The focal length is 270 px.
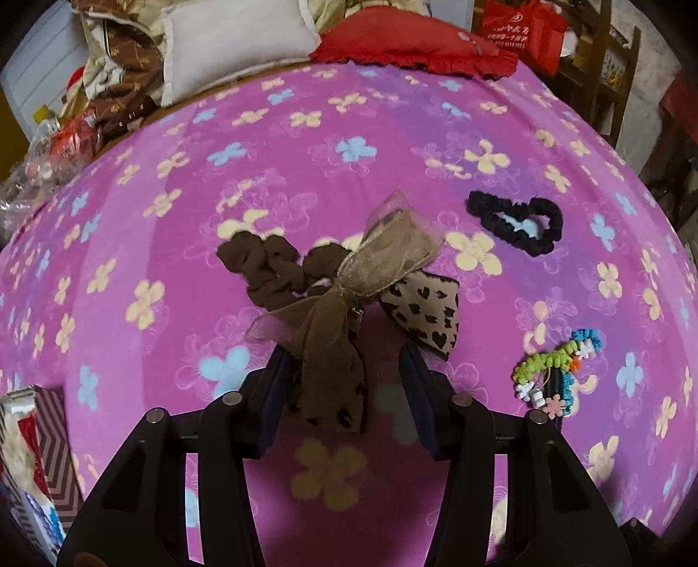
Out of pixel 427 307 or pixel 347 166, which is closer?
pixel 427 307

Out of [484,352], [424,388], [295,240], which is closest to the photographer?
[424,388]

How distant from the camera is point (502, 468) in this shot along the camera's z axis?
0.327 ft

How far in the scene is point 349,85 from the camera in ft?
0.95

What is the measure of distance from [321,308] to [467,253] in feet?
0.34

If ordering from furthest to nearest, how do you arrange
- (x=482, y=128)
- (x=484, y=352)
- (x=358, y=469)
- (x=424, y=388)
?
(x=482, y=128), (x=484, y=352), (x=358, y=469), (x=424, y=388)

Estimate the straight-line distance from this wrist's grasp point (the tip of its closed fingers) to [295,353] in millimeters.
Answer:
30

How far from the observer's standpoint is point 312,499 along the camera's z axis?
0.10 metres

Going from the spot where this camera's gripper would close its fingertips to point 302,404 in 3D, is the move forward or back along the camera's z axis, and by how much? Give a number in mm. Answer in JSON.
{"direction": "back", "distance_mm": 18}

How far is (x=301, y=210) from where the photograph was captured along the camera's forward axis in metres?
0.18

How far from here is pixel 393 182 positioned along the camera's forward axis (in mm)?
192

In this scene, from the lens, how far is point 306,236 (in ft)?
0.56

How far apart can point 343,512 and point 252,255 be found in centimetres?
14.0

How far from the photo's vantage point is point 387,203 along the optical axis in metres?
0.14

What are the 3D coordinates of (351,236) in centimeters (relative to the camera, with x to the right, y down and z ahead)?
(0.4, -3.1, 17.0)

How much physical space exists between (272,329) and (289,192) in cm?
11.8

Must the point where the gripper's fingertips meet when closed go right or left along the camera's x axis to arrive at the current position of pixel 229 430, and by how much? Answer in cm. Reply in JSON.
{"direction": "left", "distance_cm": 3.2}

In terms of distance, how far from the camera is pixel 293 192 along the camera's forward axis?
0.19 metres

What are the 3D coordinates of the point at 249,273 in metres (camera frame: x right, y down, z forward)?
(-0.049, -0.006, 0.131)

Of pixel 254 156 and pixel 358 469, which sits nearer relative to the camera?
pixel 358 469

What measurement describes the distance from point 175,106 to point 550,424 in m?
0.76

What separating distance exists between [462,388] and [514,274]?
0.08 meters

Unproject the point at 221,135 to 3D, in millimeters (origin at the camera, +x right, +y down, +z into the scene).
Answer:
(-142, -172, 250)

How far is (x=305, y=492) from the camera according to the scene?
0.10 metres

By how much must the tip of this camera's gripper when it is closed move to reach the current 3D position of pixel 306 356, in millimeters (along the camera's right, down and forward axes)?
(-16, -5, -22)

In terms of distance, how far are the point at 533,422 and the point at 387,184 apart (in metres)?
0.18

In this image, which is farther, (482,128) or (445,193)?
(482,128)
